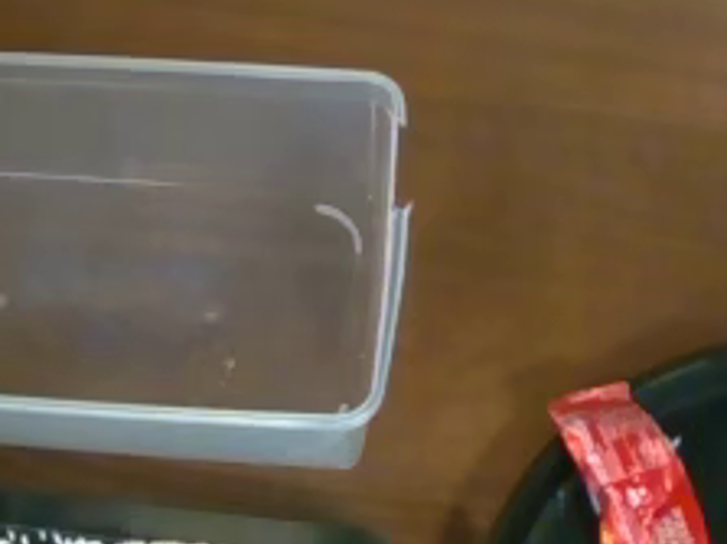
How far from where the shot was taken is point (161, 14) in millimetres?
679

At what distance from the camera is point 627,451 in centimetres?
49.6

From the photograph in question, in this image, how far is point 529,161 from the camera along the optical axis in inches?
24.38

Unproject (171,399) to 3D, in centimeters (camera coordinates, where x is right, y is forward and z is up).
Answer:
(-10.0, 54.9, -6.6)

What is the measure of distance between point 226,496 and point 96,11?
338 millimetres

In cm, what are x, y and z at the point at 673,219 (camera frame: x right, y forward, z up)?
(17.3, 59.8, 2.9)

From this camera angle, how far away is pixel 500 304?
1.883ft

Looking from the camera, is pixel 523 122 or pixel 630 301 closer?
pixel 630 301

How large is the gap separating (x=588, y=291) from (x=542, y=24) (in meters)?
0.191

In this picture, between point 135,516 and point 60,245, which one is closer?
point 135,516

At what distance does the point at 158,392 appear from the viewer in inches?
21.66

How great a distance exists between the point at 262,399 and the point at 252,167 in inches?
5.19

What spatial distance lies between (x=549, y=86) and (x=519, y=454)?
0.235 metres

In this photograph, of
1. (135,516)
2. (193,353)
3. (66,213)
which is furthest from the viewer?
(66,213)

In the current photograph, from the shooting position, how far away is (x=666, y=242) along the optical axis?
0.590 m

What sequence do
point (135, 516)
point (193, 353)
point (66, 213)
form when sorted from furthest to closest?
point (66, 213)
point (193, 353)
point (135, 516)

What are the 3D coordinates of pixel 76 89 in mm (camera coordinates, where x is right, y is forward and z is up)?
(-148, 542, 94)

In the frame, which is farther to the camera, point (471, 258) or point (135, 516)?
point (471, 258)

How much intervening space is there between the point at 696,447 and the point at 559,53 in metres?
0.261

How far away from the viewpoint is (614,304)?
22.55 inches

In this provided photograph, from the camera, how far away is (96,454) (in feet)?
1.744

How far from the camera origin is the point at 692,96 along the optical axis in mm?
640

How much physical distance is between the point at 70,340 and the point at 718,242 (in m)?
0.359
